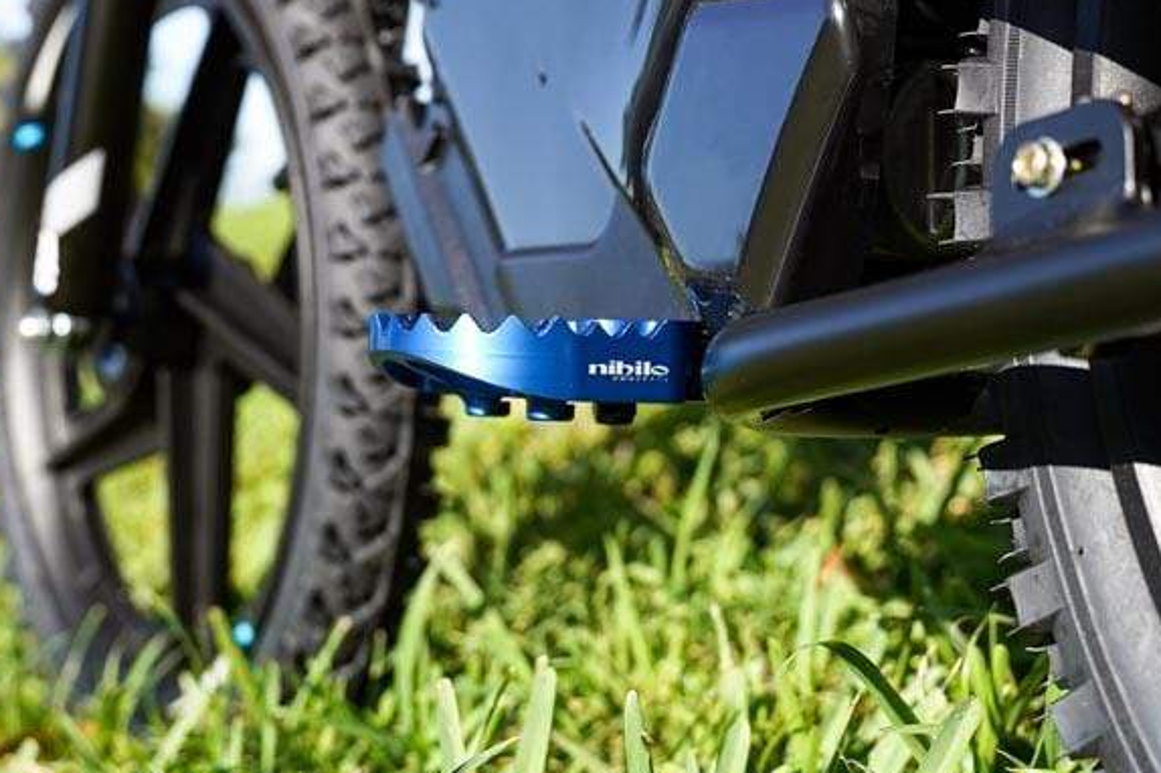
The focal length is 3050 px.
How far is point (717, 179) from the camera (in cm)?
90.5
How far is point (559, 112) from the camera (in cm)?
98.2
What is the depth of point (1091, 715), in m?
0.830
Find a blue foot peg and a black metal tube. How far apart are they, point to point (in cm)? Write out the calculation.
Blue foot peg: at (543, 361), depth ≈ 93.6 cm
Black metal tube: at (1034, 300), depth ≈ 77.6 cm
Gap across the image ≈ 13.7 cm
Depth gap = 93.6 - 77.6 = 16.0 cm
Distance = sqrt(gap across the image^2 + depth gap^2) = sqrt(13.7^2 + 16.0^2) = 21.1 cm
